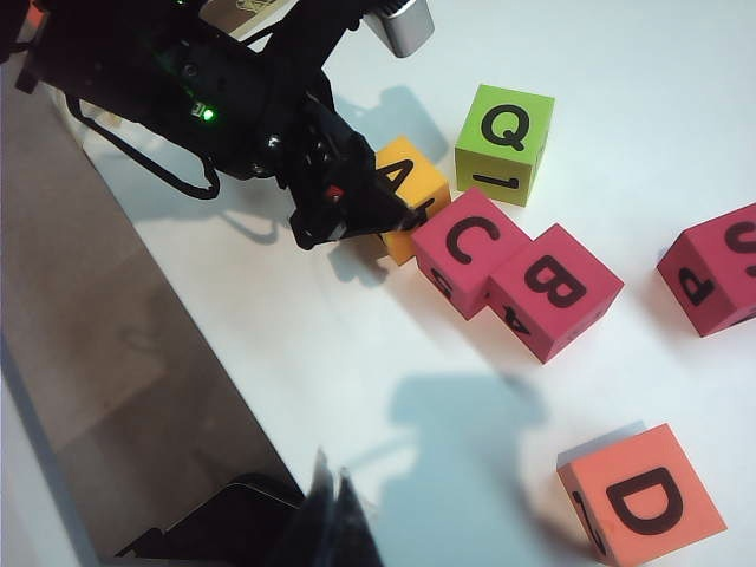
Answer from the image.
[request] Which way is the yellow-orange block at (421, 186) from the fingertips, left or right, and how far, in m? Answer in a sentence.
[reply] To line the gripper up with the yellow-orange block at (421, 186), it needs to move 0.026 m right.
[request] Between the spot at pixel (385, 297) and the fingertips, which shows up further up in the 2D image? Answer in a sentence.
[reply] In the 2D image, the spot at pixel (385, 297) appears further up.
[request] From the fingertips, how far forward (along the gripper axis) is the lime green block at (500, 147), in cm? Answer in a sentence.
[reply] The axial distance from the jaws to the lime green block at (500, 147) is 27.0 cm.
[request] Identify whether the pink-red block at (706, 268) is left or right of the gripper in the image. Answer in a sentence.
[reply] In this image, the pink-red block at (706, 268) sits on the gripper's right.
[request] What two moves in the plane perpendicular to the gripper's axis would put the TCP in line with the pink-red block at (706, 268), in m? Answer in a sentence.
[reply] Aligning the claw with the pink-red block at (706, 268) in the tool frame takes 0.177 m right and 0.063 m down.
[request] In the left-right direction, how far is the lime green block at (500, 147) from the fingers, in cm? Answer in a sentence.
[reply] The left/right displacement of the lime green block at (500, 147) relative to the tool tip is 7.5 cm right.
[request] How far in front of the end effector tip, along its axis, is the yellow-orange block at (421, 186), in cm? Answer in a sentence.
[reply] Looking down the gripper's axis, the fingertips are behind the yellow-orange block at (421, 186) by 25.2 cm.
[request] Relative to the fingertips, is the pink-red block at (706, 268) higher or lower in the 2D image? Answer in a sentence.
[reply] The pink-red block at (706, 268) is higher in the 2D image.
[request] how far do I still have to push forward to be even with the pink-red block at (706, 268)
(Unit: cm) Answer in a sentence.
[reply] In the gripper's forward direction, the gap from the tips to the pink-red block at (706, 268) measures 19.1 cm.
